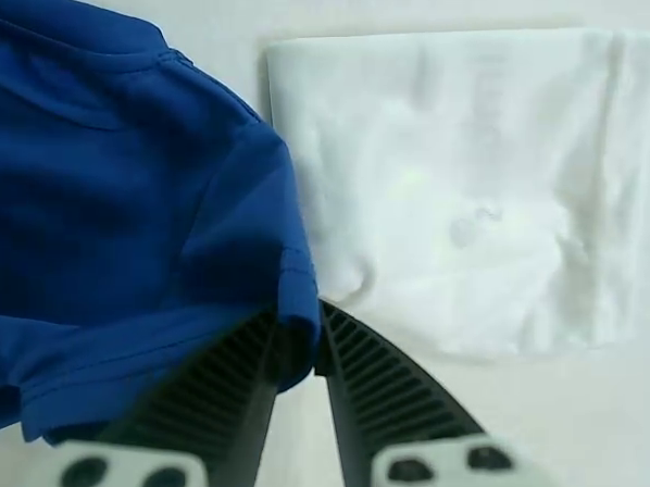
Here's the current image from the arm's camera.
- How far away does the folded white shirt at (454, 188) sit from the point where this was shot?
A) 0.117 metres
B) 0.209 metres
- B)
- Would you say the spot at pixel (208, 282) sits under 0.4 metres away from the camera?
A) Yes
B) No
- A)
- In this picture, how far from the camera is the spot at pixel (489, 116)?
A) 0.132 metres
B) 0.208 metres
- B)
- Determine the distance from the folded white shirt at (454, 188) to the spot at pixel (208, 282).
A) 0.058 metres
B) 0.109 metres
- B)
